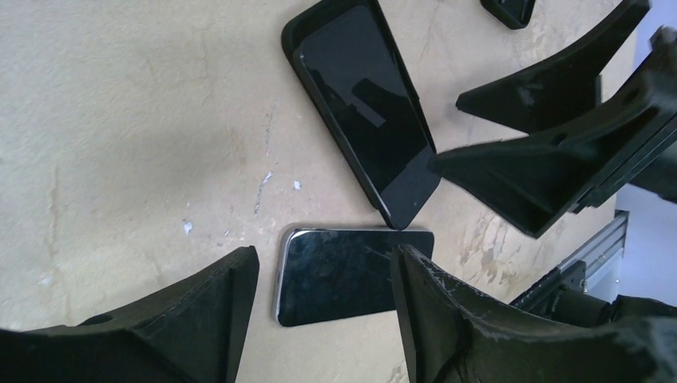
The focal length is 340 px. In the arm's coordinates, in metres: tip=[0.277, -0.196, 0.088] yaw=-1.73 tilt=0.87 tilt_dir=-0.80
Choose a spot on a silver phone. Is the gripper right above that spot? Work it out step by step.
Silver phone: pixel (343, 275)
Going straight down, the gripper lands at: (255, 217)
Error right in the image ≈ 0.064 m
Error up in the image ≈ -0.052 m
Image right, in the arm's axes = (cos(yaw), sin(yaw)) = (cos(-1.73), sin(-1.73)) = (-0.159, -0.987)
Image up, in the arm's axes = (-sin(yaw), cos(yaw)) = (0.987, -0.159)
Move = error right · image right + error up · image up = 0.064 · (-0.159, -0.987) + (-0.052) · (0.987, -0.159) = (-0.061, -0.055) m
New position = tip + move = (0.277, -0.196) + (-0.061, -0.055) = (0.216, -0.251) m
Length of the move = √((-0.061)² + (-0.055)²) = 0.082 m
Lined up (within 0.02 m)? 0.082 ≥ 0.02, so no
